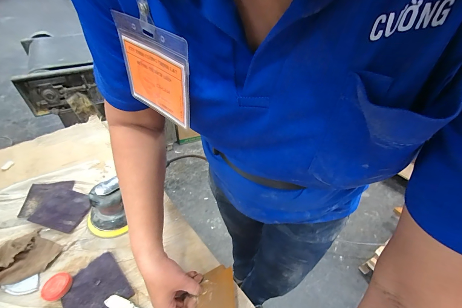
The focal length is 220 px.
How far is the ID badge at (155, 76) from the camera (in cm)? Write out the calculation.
Endpoints: (111, 10), (188, 127)
Real span ≈ 13.7 cm
Apparent span = √((188 - 111)² + (127 - 10)²) = 140 px
Depth = focal length · real span / apparent span = 220 · 13.7 / 140 = 21.5 cm
